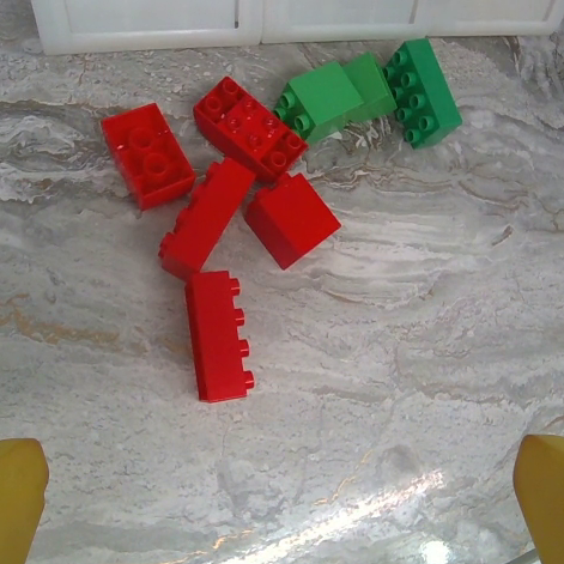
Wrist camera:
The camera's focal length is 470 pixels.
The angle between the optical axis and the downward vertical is 22 deg.
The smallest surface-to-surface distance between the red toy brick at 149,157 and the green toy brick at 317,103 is 6.8 cm.
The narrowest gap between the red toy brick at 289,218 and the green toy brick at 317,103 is 3.3 cm.
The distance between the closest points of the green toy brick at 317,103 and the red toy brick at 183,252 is 4.6 cm.
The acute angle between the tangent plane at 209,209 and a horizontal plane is 3 deg.
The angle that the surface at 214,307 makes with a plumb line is 87 deg.
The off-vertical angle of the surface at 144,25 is 34 deg.
